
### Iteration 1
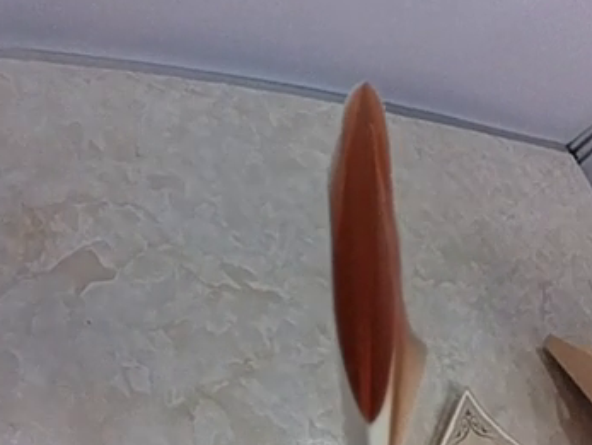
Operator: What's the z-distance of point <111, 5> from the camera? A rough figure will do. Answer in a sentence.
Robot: I'd estimate 467 millimeters.

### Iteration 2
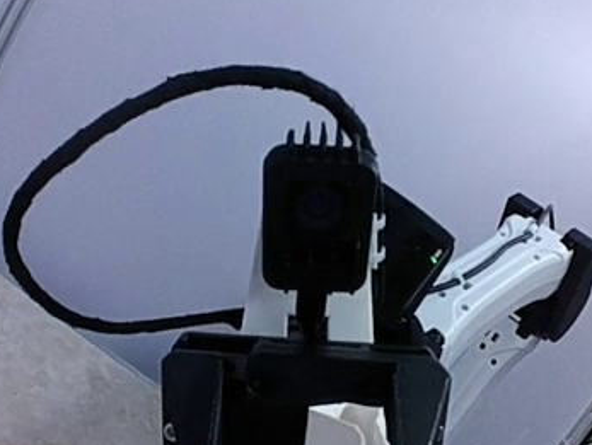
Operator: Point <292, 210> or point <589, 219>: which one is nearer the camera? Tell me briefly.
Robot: Should be point <292, 210>.
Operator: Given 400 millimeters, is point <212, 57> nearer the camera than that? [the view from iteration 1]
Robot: Nope.
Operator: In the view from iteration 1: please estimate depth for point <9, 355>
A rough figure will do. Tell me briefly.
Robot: Around 310 millimeters.
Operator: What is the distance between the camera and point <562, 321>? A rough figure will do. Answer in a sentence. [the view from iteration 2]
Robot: The camera is 516 millimeters from point <562, 321>.
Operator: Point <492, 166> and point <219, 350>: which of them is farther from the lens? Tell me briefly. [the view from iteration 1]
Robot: Farther: point <492, 166>
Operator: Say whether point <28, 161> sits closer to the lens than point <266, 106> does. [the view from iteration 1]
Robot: Yep.
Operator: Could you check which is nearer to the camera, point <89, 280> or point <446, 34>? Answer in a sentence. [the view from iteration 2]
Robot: It's point <446, 34>.
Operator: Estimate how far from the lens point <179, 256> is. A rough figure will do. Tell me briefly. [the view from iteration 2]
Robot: Depth: 820 millimeters.
